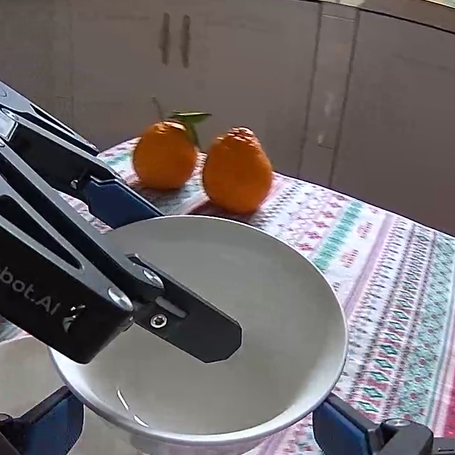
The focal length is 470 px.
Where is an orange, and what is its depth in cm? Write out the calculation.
Pixel: (237, 174)
Opposite edges: (217, 138), (255, 210)
Size in pixels = sqrt((255 - 217)^2 + (210 - 138)^2) = 81 px
True size: about 8.9 cm
Distance = focal length * true size / size in pixels = 470 * 8.9 / 81 = 51.6 cm
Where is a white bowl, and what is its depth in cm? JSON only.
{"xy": [178, 407], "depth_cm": 17.2}
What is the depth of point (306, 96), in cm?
103.4
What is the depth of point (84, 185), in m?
0.192
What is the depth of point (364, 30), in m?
0.877
